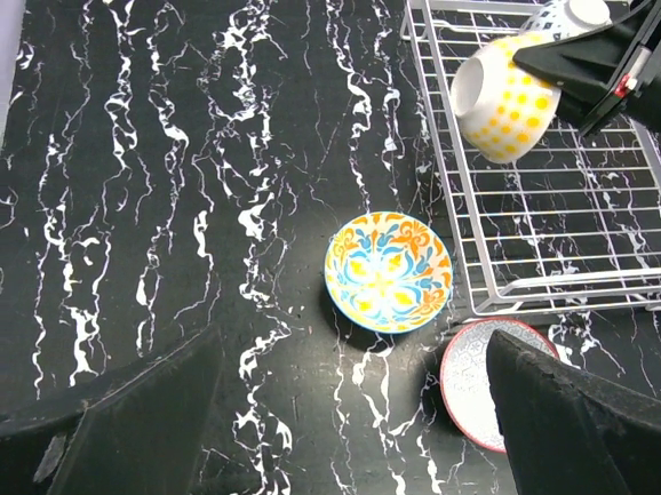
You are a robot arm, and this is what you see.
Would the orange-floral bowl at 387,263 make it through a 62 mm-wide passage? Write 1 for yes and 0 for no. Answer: 0
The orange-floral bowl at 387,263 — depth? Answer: 46.6 cm, roughly.
